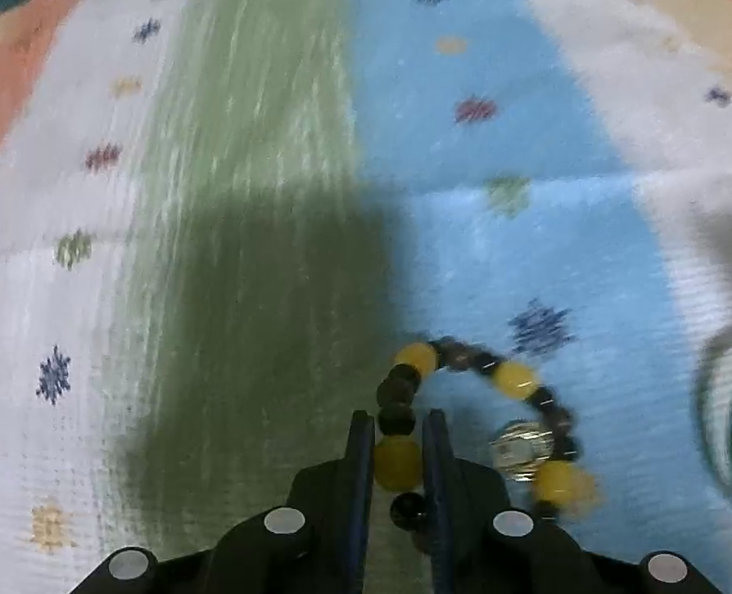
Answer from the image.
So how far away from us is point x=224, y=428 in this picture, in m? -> 0.161 m
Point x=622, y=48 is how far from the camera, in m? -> 0.240 m
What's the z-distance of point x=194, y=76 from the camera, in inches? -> 9.8 in
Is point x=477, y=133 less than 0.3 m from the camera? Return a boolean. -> true
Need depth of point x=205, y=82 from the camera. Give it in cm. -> 24.6 cm
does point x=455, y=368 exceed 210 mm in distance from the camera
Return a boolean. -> false
